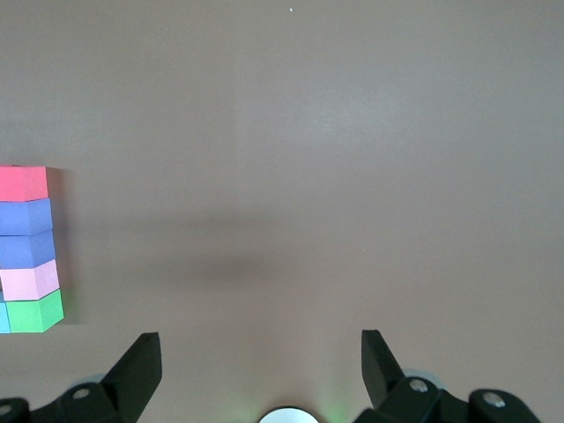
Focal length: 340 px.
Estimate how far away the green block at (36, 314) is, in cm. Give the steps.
Physical span ≈ 6.0 cm
Endpoints: (33, 301), (40, 332)
Apparent span = sqrt((40 - 33)^2 + (332 - 301)^2) = 32 px
Depth = focal length * physical span / apparent span = 340 * 6.0 / 32 = 63.8 cm
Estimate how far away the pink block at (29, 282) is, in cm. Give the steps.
Physical span ≈ 5.5 cm
Endpoints: (27, 269), (33, 299)
Apparent span = sqrt((33 - 27)^2 + (299 - 269)^2) = 31 px
Depth = focal length * physical span / apparent span = 340 * 5.5 / 31 = 60.3 cm
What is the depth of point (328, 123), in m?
0.618
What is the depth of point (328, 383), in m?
0.699
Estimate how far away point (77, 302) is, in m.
0.680
